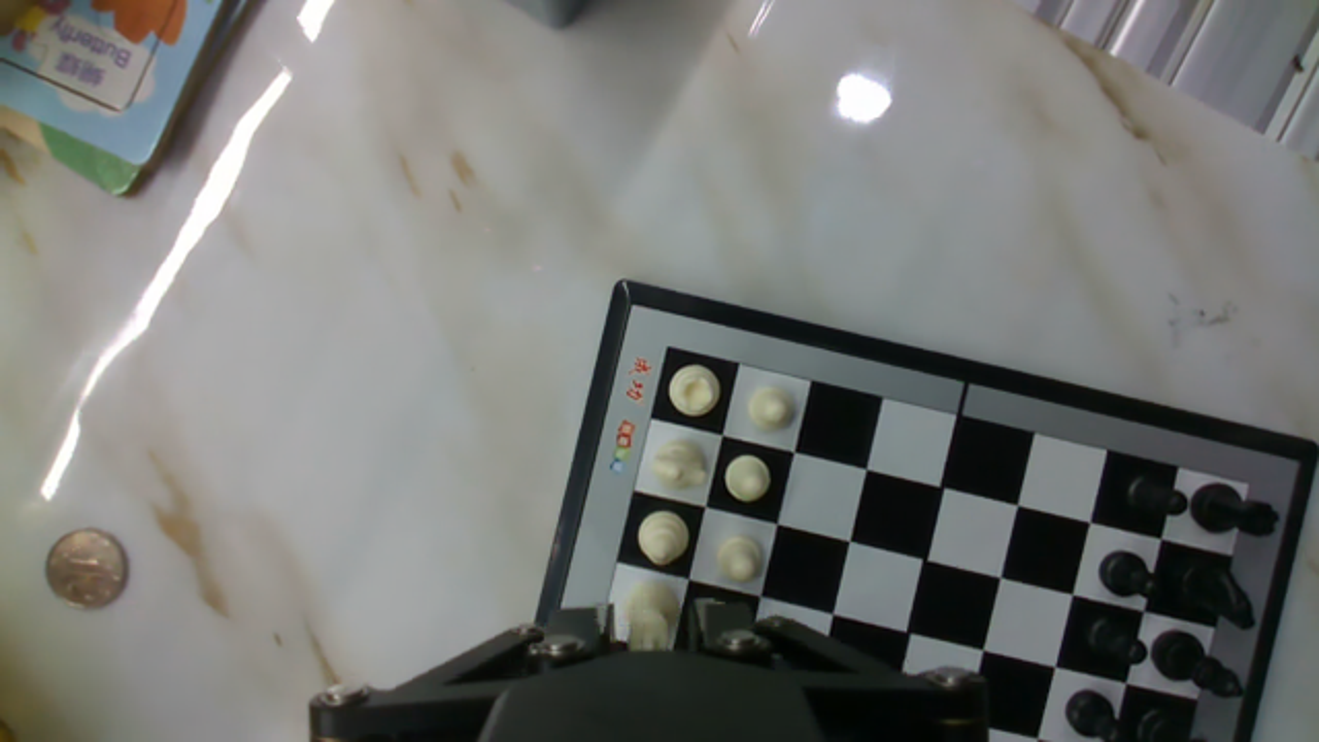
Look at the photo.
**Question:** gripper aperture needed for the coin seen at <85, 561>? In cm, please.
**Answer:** about 2.6 centimeters

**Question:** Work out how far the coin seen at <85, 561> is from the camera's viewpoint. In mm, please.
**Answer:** about 294 millimeters

